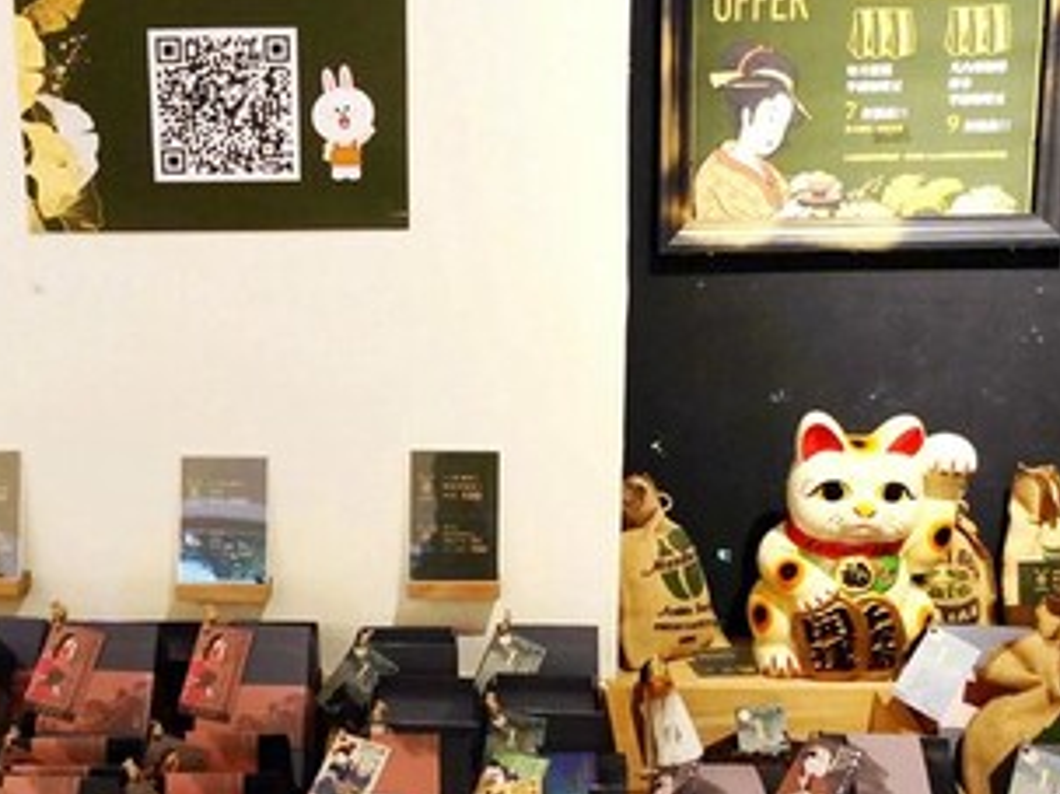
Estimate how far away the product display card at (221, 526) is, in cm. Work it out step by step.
Opposite edges: (220, 456), (220, 596)
Real size ≈ 15.5 cm
Size in pixels = 596 - 456 = 140 px
Focal length ≈ 1200 px
Distance = focal length · real size / size in pixels = 1200 · 15.5 / 140 = 132.9 cm
